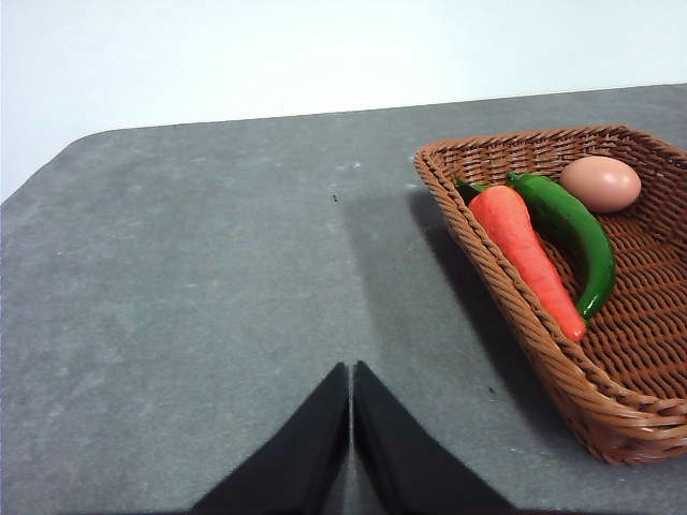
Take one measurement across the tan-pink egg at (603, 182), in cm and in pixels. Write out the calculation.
Physical span ~ 5.3 cm
Edges: (577, 159), (629, 205)
Span in the image = sqrt((629 - 577)**2 + (205 - 159)**2) = 69 px
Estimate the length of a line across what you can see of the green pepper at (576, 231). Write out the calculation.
Physical span ~ 3.4 cm
Edges: (555, 243), (597, 220)
Span in the image = sqrt((597 - 555)**2 + (243 - 220)**2) = 48 px
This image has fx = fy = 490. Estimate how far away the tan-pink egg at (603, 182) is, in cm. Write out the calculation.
Distance = focal length * physical span / span in the image = 490 * 5.3 / 69 = 37.6 cm
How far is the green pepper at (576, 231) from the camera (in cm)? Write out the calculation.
Distance = focal length * physical span / span in the image = 490 * 3.4 / 48 = 34.7 cm
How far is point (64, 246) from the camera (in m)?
0.434
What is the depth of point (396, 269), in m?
0.372
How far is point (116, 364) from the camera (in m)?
0.305
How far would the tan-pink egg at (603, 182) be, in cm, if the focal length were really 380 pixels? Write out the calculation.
Distance = focal length * physical span / span in the image = 380 * 5.3 / 69 = 29.2 cm
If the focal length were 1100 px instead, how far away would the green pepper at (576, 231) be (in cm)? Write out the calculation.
Distance = focal length * physical span / span in the image = 1100 * 3.4 / 48 = 77.9 cm
